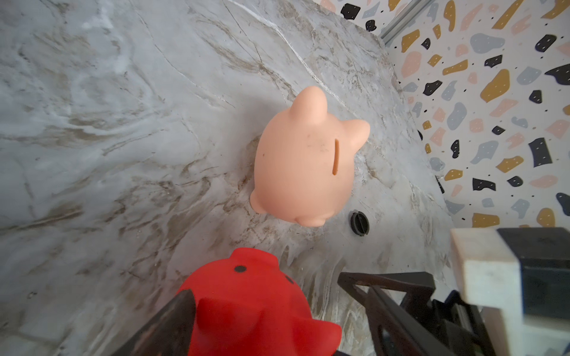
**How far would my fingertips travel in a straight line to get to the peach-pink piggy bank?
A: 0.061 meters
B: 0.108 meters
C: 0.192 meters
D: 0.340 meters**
B

